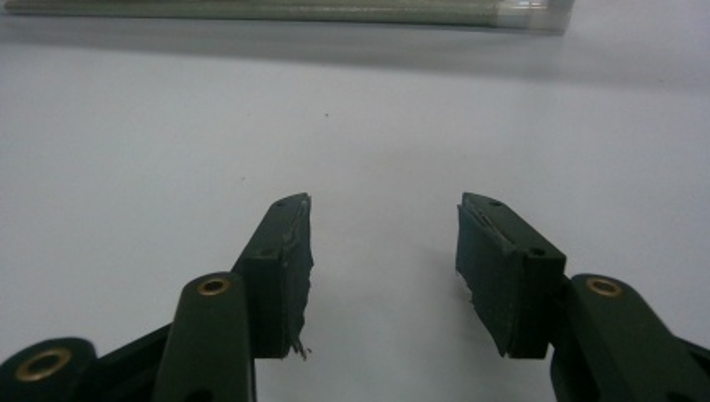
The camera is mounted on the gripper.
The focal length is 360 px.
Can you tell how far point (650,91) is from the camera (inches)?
5.8 inches

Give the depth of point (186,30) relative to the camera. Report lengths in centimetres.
24.9 centimetres

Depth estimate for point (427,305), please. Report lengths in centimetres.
11.3 centimetres

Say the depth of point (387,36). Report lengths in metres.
0.201 metres

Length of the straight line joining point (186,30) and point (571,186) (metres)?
0.254 metres

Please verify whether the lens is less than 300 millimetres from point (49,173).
Yes

